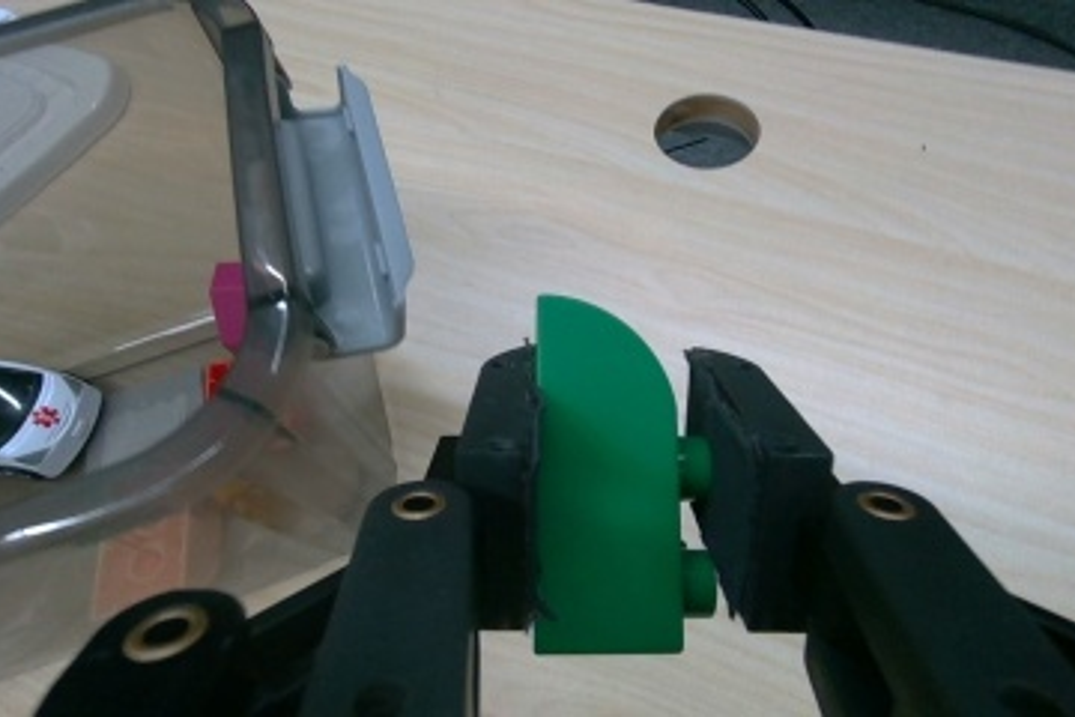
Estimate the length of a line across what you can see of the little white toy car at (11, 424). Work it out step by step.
Physical size ≈ 4.2 cm
Opposite edges: (7, 474), (16, 364)
Size in the image = sqrt((16 - 7)^2 + (474 - 364)^2) = 110 px
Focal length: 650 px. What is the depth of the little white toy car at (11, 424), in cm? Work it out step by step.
Depth = focal length * physical size / size in the image = 650 * 4.2 / 110 = 24.8 cm
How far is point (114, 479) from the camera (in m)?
0.114
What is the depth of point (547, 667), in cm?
21.2
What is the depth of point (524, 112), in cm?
33.1
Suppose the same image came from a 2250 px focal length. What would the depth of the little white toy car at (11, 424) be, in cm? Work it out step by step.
Depth = focal length * physical size / size in the image = 2250 * 4.2 / 110 = 85.9 cm
